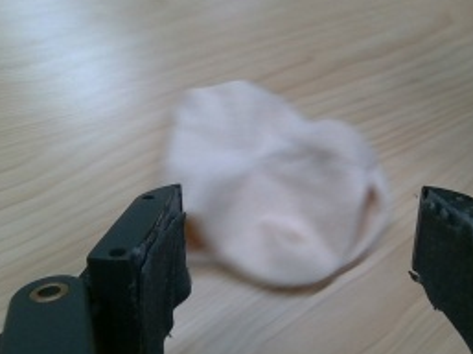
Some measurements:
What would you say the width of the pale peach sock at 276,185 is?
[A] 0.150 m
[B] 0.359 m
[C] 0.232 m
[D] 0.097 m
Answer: D
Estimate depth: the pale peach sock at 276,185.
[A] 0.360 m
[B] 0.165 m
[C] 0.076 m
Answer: B
